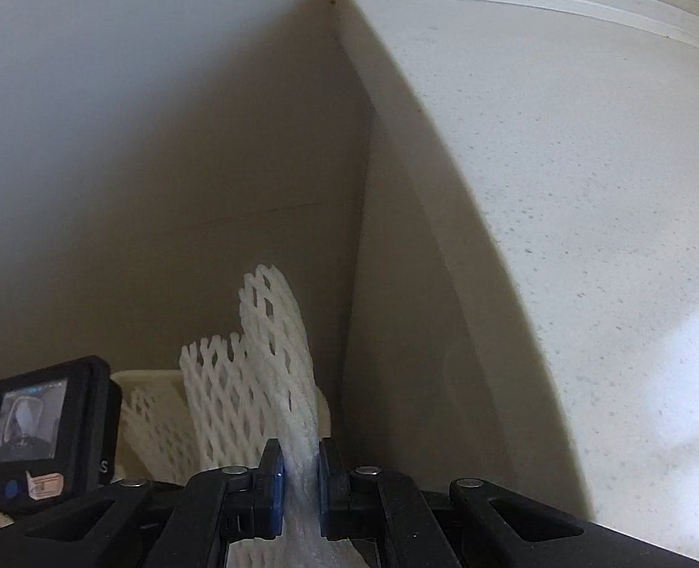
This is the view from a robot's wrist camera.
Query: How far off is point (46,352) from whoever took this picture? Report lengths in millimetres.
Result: Around 413 mm
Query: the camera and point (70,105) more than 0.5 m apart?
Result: No
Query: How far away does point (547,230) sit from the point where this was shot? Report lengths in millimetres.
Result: Around 128 mm
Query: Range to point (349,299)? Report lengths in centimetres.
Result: Around 45.5 cm
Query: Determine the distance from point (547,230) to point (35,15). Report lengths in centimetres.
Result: Around 23.8 cm
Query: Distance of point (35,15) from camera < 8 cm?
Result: No
